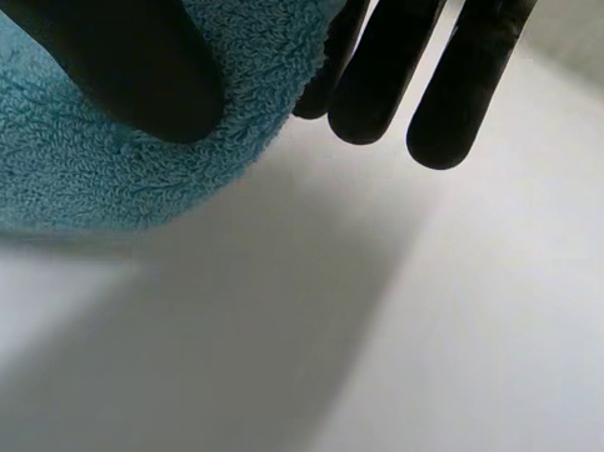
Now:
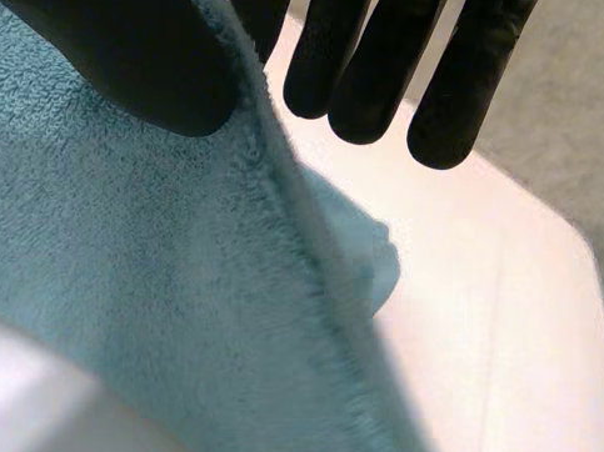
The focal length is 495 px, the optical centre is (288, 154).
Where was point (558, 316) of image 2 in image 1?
out of view
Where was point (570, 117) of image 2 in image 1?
out of view
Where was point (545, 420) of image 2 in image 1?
out of view
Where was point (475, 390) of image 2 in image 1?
out of view
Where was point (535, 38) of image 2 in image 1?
out of view
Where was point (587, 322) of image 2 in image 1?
out of view
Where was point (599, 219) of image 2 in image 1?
out of view
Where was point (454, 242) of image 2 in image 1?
out of view
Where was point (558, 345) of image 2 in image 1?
out of view
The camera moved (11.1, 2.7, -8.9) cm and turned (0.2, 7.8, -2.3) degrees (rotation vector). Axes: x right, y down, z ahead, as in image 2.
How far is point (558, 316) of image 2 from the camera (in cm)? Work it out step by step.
In image 1: out of view, so can't triangulate
Estimated depth ≈ 43.2 cm
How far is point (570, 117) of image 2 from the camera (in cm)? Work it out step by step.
In image 1: out of view, so can't triangulate
Estimated depth ≈ 60.8 cm
